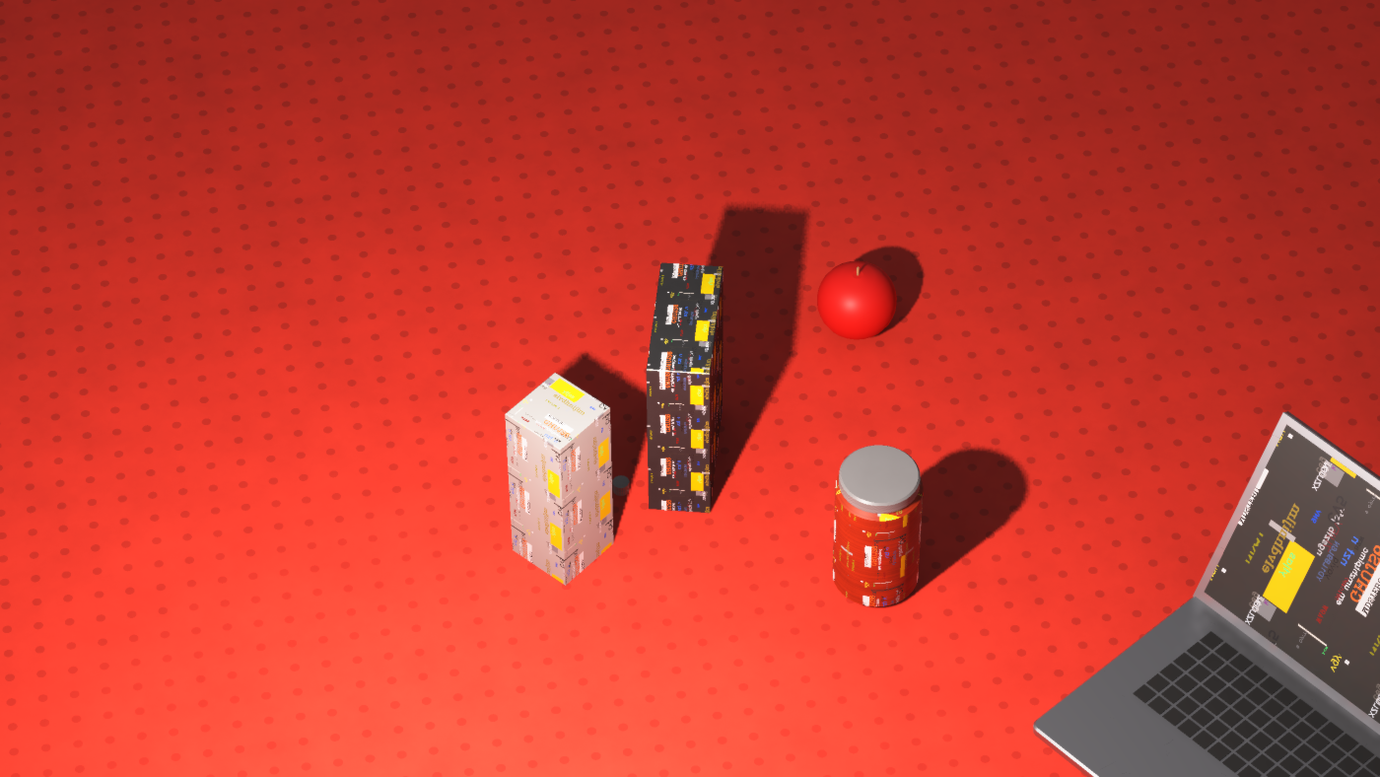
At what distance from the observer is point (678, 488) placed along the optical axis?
412.8cm

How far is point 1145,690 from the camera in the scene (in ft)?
13.063

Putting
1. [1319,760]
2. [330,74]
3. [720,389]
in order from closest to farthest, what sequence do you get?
[1319,760]
[720,389]
[330,74]

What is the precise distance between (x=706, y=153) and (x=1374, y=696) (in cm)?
100.1

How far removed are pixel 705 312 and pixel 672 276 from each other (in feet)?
0.189

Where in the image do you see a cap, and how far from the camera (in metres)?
(621, 485), 4.161 metres

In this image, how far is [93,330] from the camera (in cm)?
432.4

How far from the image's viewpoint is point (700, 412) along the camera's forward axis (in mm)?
4043

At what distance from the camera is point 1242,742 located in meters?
3.940

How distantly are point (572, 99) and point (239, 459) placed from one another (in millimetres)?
618

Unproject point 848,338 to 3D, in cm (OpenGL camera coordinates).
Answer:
(16.3, 5.1, -429.3)

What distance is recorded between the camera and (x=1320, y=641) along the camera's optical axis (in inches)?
156.52

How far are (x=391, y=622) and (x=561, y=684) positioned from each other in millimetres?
184

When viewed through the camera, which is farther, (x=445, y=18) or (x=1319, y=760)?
(x=445, y=18)

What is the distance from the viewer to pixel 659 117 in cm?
453.6

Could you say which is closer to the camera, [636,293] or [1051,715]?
[1051,715]

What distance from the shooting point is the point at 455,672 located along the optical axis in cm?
401.6

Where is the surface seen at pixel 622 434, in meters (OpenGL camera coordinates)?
(-0.068, -0.046, -4.224)
